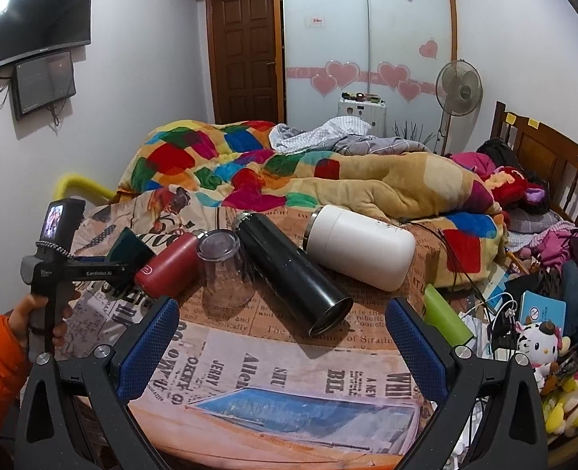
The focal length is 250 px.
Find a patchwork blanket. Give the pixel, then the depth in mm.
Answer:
(248, 167), 800 mm

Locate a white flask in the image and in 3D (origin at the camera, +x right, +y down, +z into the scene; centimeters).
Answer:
[361,246], at (8.7, 1.4, 28.6)

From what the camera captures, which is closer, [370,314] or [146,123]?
[370,314]

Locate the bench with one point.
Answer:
(288, 451)

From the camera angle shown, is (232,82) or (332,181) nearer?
(332,181)

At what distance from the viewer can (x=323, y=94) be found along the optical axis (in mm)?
1833

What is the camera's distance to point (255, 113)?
2572 mm

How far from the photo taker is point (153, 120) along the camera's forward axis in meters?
1.69

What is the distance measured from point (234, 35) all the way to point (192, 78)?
0.68m

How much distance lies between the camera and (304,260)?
0.942ft

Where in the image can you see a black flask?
(291,274)

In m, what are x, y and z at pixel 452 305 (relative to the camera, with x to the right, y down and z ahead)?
(0.386, 0.167, 0.468)

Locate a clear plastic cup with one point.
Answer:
(224, 270)

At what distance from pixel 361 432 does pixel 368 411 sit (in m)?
0.02

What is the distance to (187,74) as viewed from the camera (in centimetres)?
200.8

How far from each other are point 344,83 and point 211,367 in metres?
2.13

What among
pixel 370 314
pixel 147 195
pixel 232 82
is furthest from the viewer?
pixel 232 82

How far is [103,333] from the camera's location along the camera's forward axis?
261 mm

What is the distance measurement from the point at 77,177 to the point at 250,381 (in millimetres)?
1459

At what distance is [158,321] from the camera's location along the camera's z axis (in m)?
0.09

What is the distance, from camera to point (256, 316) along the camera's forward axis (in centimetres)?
29.7

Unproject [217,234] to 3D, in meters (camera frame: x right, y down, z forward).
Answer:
(-0.088, -0.001, 0.295)
